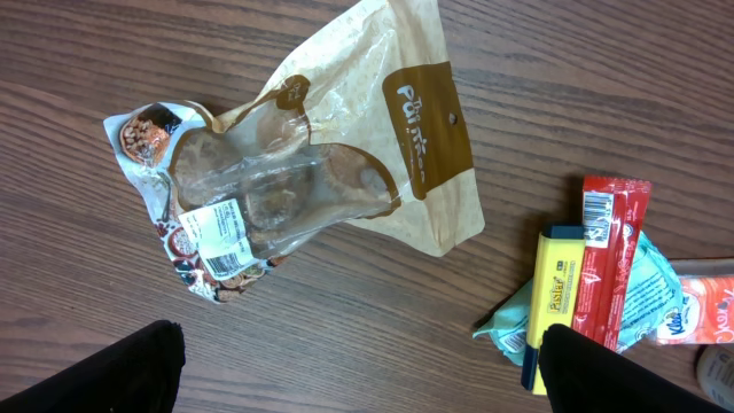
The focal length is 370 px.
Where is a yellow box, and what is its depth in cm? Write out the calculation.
Pixel: (560, 301)
Edge pixels: (530, 306), (573, 312)
Size in pixels = √((573 − 530)² + (312 − 306)²) = 43 px
Physical size ≈ 2.6 cm
Distance from the camera = focal length × physical size ÷ size in pixels = 370 × 2.6 ÷ 43 = 22.4 cm
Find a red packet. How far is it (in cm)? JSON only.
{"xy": [607, 264], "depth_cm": 22.0}
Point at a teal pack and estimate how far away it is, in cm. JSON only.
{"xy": [648, 301], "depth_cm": 22.6}
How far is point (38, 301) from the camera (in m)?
0.273
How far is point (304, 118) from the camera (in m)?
0.207
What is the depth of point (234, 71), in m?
0.232
